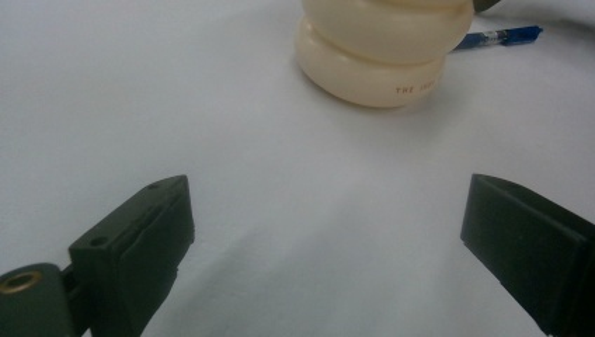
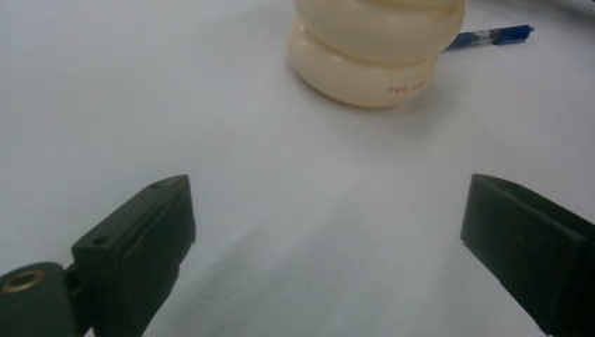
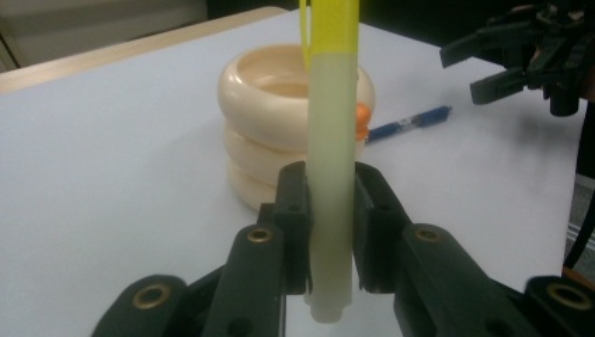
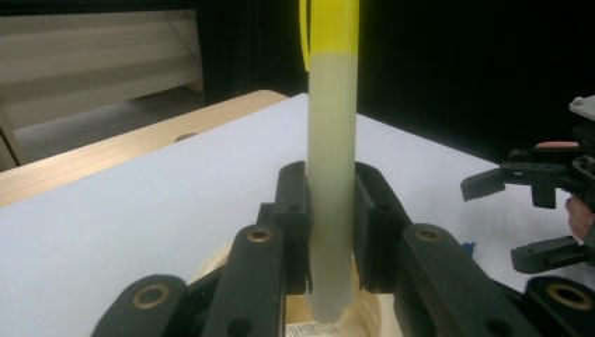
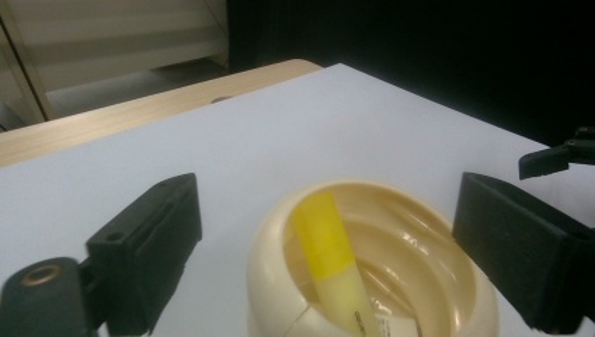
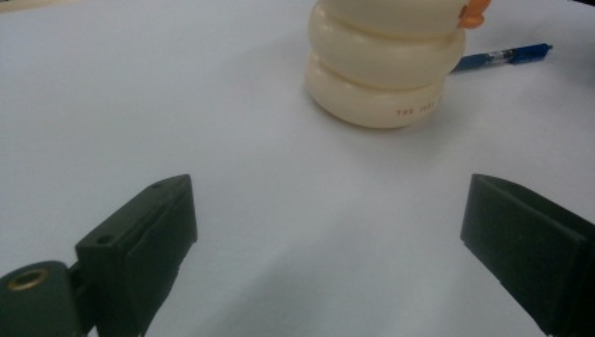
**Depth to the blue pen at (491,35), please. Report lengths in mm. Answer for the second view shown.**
280mm or so.

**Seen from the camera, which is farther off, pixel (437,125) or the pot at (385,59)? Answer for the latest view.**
I think pixel (437,125).

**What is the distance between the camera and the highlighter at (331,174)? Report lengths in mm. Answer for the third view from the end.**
About 90mm from the camera.

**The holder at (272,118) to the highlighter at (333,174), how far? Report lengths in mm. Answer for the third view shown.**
I get 87mm.

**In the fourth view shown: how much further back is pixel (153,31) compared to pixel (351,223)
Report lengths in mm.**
Something like 1316mm.

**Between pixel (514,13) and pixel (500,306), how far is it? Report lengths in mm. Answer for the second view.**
About 357mm apart.

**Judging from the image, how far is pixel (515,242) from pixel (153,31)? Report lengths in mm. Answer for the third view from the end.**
1586mm or so.

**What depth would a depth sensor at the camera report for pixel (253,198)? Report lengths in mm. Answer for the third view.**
Depth: 217mm.

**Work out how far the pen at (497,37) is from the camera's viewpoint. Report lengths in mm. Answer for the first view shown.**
About 276mm from the camera.

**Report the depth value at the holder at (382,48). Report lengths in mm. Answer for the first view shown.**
About 160mm from the camera.

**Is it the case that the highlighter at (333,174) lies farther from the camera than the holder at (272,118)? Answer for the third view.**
No

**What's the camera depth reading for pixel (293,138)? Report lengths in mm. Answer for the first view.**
Approximately 175mm.

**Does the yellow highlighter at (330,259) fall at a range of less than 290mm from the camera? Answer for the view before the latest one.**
Yes

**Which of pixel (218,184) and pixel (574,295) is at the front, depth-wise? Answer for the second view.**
That would be pixel (574,295).

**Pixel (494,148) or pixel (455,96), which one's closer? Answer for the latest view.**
Pixel (494,148), it seems.

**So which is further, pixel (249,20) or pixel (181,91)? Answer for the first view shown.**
It would be pixel (249,20).

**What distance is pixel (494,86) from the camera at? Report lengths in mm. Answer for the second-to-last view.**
Somewhere near 599mm.

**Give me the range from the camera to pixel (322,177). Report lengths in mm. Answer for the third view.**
Close to 90mm.

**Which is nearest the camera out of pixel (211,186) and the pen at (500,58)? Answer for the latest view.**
Pixel (211,186) is nearer the lens.

